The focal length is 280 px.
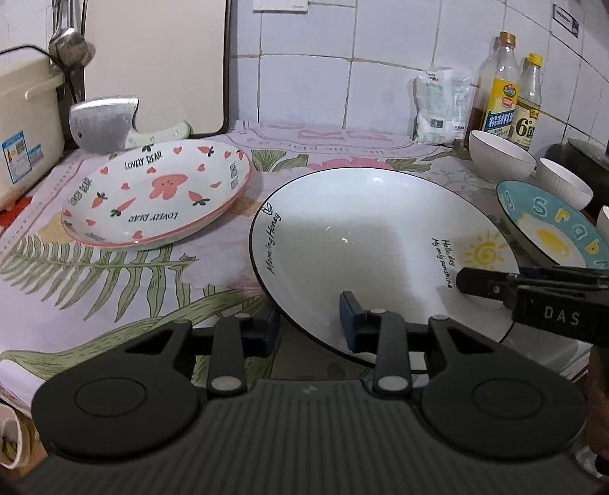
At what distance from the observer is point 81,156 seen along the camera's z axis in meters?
0.36

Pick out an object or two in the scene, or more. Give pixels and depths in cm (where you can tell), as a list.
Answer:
- cleaver (103, 123): 35.7 cm
- dark pot (586, 163)
- pink carrot-print plate (156, 194): 26.7 cm
- large white plate (372, 243): 22.1 cm

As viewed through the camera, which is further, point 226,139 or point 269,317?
point 226,139

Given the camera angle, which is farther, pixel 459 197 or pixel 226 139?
pixel 226 139

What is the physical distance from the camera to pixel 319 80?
42.5cm

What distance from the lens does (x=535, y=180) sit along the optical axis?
35.3 centimetres

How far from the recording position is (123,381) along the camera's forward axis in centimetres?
5.3

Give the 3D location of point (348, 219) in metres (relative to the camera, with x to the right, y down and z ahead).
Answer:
(0.036, -0.014, 0.240)

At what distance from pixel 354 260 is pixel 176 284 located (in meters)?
0.13

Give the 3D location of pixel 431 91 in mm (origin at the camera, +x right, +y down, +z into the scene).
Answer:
(209, -242, 399)

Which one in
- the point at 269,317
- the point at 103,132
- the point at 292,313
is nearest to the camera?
the point at 269,317

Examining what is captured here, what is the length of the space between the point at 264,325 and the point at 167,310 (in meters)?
0.10

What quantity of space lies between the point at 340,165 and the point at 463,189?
16.8 cm

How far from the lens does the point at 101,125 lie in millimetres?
357

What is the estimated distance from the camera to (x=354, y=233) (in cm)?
22.8

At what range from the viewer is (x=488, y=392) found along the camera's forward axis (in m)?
0.05

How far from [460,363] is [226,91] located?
43.5cm

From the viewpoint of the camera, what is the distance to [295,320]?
134 millimetres
